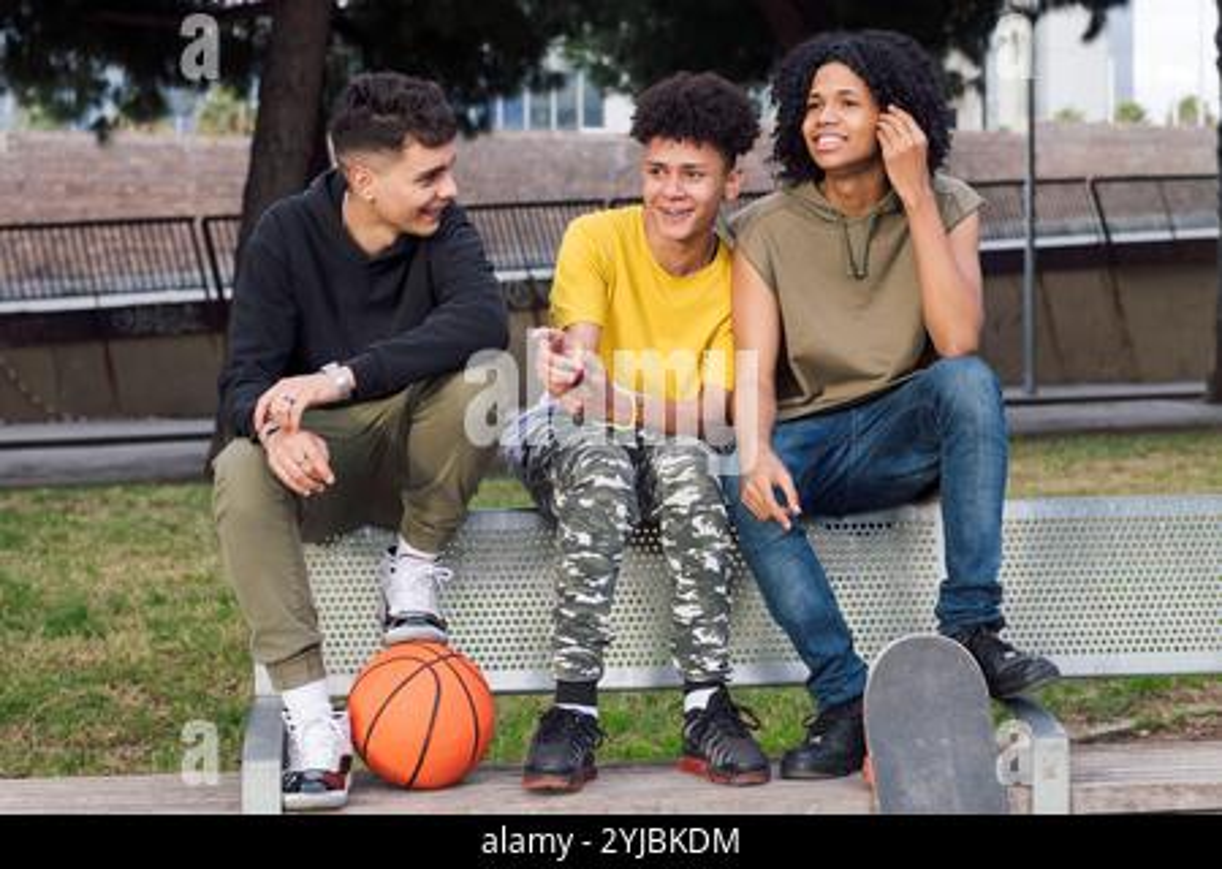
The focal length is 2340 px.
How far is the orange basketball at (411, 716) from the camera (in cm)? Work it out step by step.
Opposite edges: (347, 713), (495, 713)
True size ~ 26.2 cm
Size in the image = 495 - 347 = 148 px
Distance = focal length * true size / size in the image = 2340 * 26.2 / 148 = 414.2 cm
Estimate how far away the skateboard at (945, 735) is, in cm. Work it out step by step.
Opposite edges: (936, 635), (936, 814)
True size ~ 30.9 cm
Size in the image = 814 - 635 = 179 px
Distance = focal length * true size / size in the image = 2340 * 30.9 / 179 = 403.9 cm
